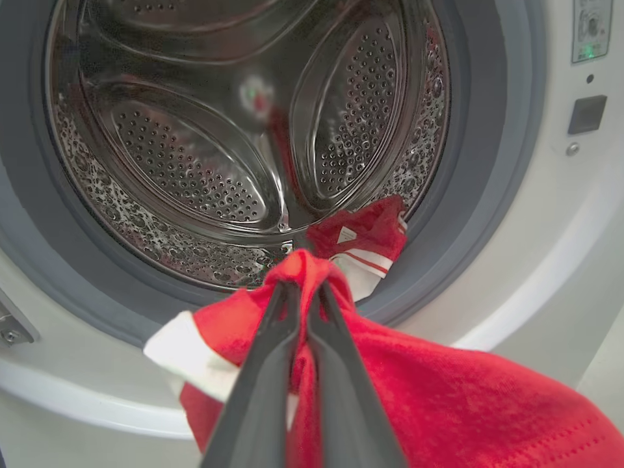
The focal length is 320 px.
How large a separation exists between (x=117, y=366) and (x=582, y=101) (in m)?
0.351

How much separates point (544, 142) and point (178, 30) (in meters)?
0.436

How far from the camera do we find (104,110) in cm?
45.1

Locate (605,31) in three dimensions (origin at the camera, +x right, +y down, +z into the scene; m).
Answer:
(0.149, -0.103, 0.157)

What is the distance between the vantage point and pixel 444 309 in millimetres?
259

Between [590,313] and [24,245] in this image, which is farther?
[590,313]

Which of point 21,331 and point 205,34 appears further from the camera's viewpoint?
point 205,34

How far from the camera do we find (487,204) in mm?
201

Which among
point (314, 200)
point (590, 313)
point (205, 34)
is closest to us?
point (590, 313)

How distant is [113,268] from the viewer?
233 millimetres

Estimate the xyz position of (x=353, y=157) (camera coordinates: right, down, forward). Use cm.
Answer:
(6.9, -12.7, 53.8)

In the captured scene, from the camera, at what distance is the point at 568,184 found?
0.206 meters

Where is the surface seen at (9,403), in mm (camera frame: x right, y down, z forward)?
(-218, 122, 209)

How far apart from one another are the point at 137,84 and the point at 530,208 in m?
0.495

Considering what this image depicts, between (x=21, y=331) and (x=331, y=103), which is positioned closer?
(x=21, y=331)

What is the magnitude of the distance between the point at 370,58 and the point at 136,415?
50.2 centimetres

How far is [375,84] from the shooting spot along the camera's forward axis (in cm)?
47.0

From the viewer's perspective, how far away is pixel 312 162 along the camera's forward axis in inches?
21.31

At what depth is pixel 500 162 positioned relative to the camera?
18.5 cm

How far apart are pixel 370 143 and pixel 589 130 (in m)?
0.341

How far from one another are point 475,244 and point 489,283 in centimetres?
4.8

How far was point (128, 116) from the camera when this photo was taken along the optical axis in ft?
1.517

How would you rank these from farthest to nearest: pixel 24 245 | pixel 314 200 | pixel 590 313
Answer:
pixel 314 200
pixel 590 313
pixel 24 245
